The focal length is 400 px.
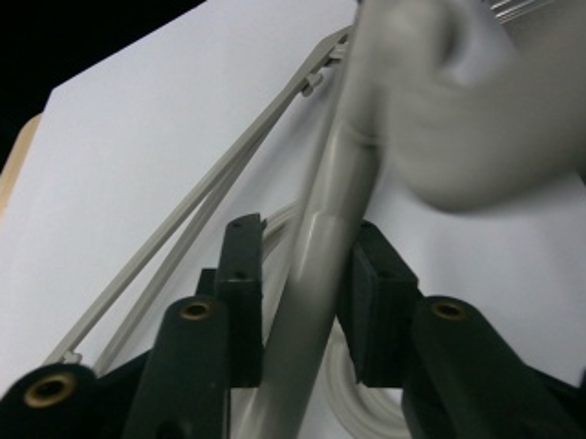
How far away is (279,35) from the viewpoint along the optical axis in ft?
1.134

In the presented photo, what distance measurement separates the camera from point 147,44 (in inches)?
17.86

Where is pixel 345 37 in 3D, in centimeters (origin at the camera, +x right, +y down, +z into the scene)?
(3.5, -12.3, 26.9)

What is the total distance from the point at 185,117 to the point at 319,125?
0.140m

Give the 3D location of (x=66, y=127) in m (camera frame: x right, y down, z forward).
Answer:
(-0.266, -0.109, 0.446)

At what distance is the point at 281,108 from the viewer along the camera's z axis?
0.862 ft

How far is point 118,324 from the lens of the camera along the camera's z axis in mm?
264

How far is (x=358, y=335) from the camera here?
0.275ft

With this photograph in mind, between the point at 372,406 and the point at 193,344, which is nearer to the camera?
the point at 193,344

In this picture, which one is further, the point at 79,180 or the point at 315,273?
the point at 79,180

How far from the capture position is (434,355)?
0.210ft

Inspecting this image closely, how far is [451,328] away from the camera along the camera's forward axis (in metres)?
0.068

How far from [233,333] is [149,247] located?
18.2cm

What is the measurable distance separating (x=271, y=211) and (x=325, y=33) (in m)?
0.161

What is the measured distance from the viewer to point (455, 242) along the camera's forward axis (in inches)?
7.74

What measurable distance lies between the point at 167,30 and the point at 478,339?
48.6cm

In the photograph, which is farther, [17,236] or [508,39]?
[17,236]

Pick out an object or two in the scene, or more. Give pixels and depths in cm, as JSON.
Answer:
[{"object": "bar", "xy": [336, 209], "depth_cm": 8.8}]
